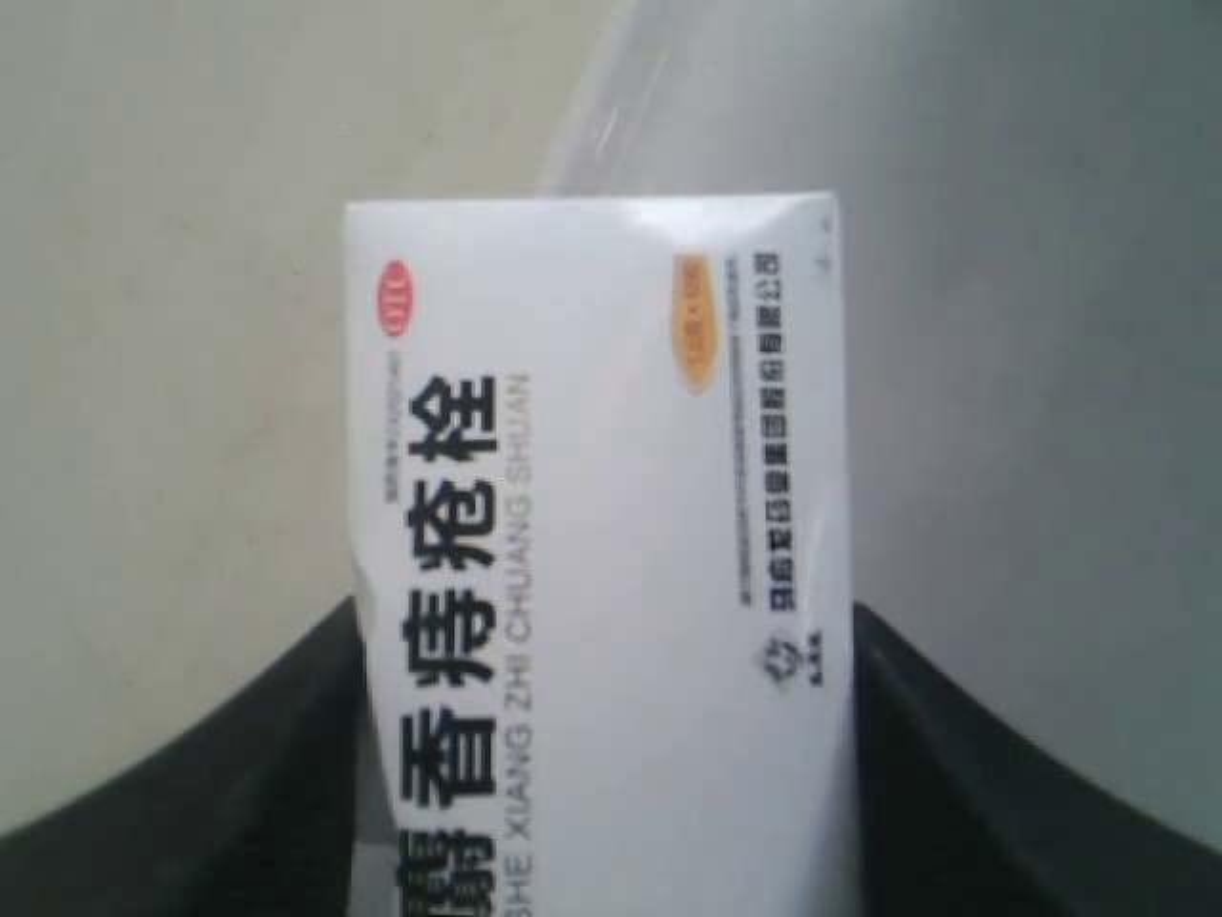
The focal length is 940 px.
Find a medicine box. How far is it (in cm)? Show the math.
Position in the image: (602, 554)
Opposite edges: (356, 563), (850, 554)
Size in pixels = sqrt((850 - 356)^2 + (563 - 554)^2) = 494 px
True size: about 5.0 cm
Depth = focal length * true size / size in pixels = 940 * 5.0 / 494 = 9.5 cm
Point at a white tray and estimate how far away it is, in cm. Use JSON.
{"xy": [1032, 344], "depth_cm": 17.5}
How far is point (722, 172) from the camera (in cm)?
19.6
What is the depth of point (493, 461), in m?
0.10
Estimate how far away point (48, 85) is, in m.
0.26
